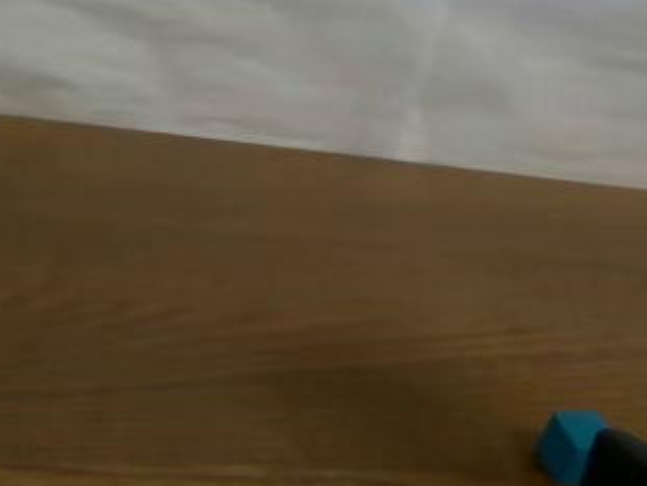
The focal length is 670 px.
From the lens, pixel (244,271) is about 45.6cm away.
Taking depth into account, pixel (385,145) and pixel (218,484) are 44.5cm apart.
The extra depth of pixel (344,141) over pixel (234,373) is 30.0cm.
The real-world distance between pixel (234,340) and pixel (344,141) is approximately 32.7cm.
